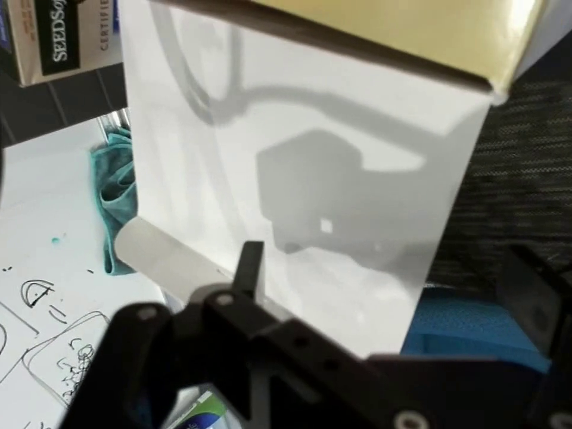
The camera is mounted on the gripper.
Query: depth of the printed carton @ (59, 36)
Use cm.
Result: Roughly 23.7 cm
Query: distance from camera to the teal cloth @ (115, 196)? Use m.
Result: Roughly 0.599 m
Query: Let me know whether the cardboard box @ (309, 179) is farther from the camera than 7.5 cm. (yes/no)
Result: Yes
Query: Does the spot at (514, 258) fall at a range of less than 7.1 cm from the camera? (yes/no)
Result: No
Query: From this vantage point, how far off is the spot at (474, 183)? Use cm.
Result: Roughly 124.1 cm
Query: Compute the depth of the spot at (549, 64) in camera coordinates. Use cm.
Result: Roughly 23.0 cm
